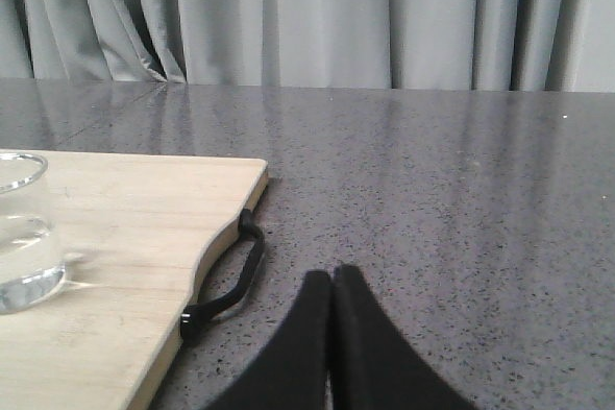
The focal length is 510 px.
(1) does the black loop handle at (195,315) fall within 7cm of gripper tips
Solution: no
